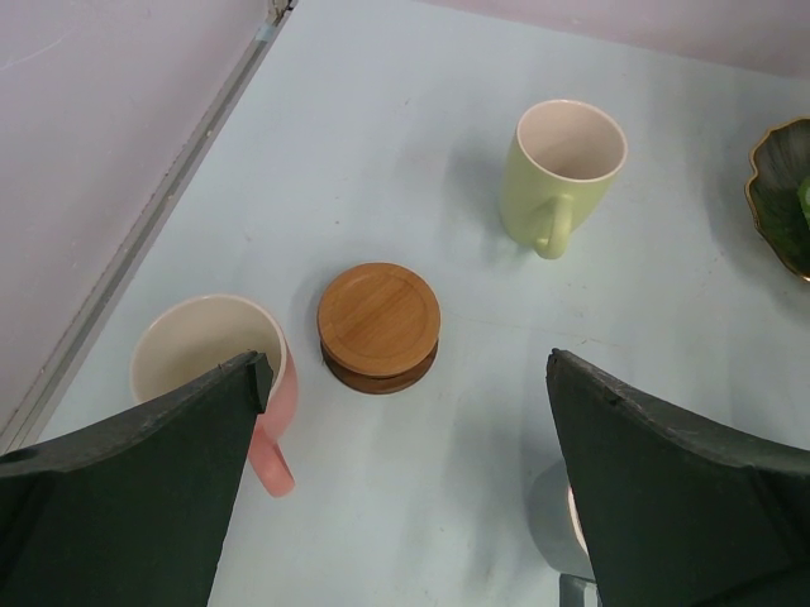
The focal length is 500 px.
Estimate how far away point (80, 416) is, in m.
0.350
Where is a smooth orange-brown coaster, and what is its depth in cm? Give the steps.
Location: (377, 310)
Edges: (379, 263), (379, 393)
Size in the image = 393 - 263 = 130 px
True size ≈ 9.8 cm
Distance = focal length × true size / size in the image = 500 × 9.8 / 130 = 37.7 cm
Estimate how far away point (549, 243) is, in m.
0.351
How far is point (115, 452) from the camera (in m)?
0.078
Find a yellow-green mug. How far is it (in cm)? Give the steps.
Location: (566, 157)
Edges: (510, 236), (594, 108)
Size in the image = √((594 - 510)² + (236 - 108)²) = 153 px
True size ≈ 11.7 cm
Distance = focal length × true size / size in the image = 500 × 11.7 / 153 = 38.2 cm
